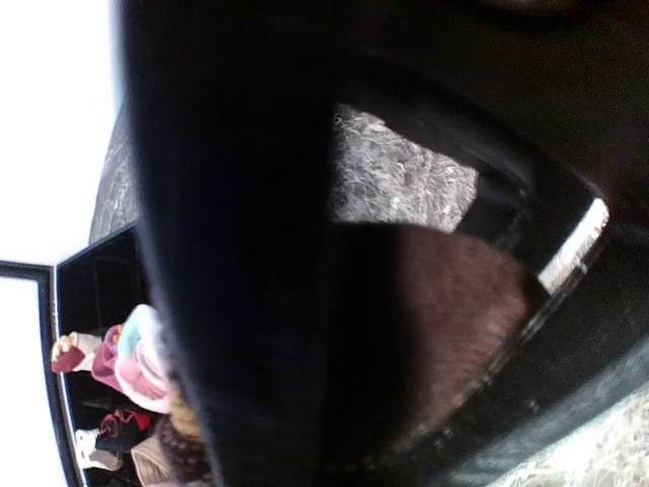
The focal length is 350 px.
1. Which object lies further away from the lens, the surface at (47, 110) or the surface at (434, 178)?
the surface at (47, 110)
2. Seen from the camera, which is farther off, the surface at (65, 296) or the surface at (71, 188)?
the surface at (71, 188)
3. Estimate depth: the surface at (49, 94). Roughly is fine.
38cm
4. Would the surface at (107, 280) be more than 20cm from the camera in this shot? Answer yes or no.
yes
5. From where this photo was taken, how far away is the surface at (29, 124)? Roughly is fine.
36cm
